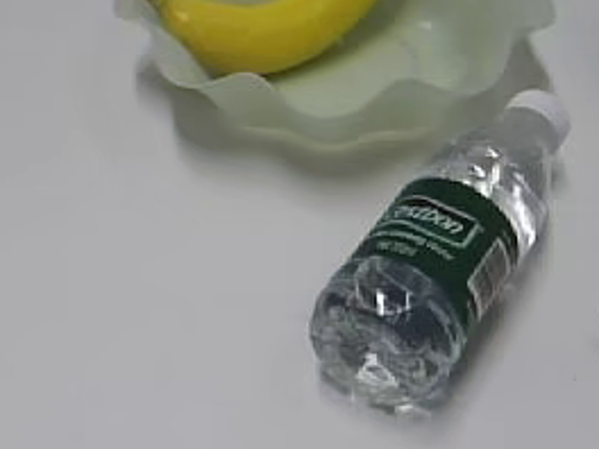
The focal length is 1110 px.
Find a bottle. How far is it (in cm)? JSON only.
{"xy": [395, 316], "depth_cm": 41.6}
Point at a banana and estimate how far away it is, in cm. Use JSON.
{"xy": [271, 37], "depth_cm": 57.4}
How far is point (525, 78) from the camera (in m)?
0.60
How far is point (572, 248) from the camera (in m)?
0.51
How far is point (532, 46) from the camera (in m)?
0.62
